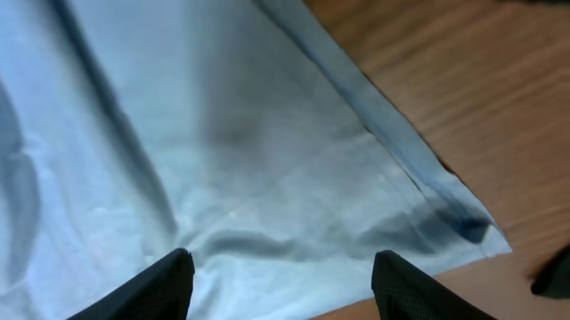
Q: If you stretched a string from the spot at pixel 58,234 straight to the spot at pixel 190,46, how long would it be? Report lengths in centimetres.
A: 16.8
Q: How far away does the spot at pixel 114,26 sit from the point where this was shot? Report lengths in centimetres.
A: 10.8
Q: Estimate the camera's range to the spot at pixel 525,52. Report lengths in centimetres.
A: 11.0
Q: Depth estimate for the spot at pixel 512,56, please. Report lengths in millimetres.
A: 111
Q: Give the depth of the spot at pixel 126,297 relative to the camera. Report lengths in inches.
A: 2.4
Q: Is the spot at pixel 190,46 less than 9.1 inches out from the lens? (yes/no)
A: Yes
